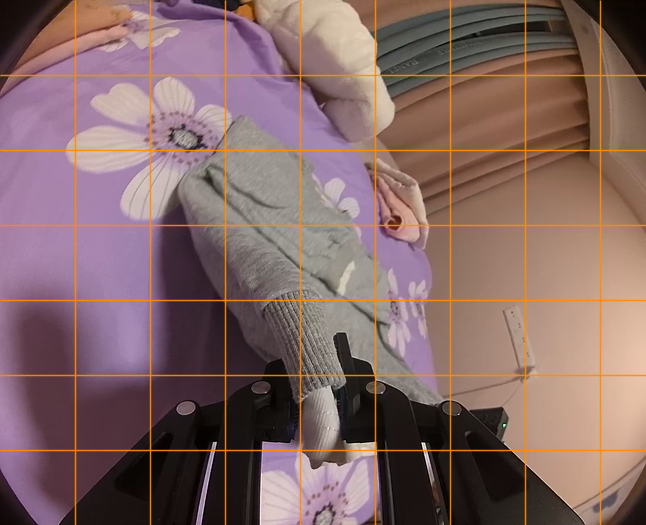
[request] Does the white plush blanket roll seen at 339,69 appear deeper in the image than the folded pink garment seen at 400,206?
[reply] no
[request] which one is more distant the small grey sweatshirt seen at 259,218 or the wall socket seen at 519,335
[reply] the wall socket
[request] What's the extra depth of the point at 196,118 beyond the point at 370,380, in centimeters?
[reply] roughly 15.9 cm
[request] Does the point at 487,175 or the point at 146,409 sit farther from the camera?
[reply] the point at 487,175
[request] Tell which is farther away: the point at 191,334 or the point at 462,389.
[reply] the point at 462,389
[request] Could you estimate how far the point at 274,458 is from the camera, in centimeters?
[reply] roughly 17.5 cm
